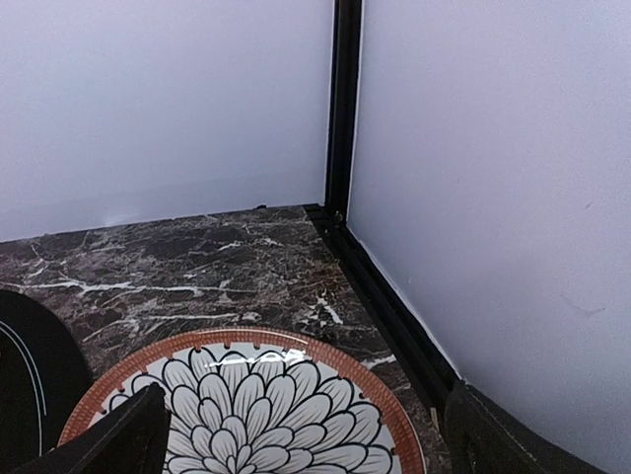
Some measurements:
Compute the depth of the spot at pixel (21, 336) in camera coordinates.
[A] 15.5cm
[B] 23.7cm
B
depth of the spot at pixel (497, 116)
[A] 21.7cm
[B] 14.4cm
A
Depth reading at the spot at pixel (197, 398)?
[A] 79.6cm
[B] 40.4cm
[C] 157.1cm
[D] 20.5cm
D
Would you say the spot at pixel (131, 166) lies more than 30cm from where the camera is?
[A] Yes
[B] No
A
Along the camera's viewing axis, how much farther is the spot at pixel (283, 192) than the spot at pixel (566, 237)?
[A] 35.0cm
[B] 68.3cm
A
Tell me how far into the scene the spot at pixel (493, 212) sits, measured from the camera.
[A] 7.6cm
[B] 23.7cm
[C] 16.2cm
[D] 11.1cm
B
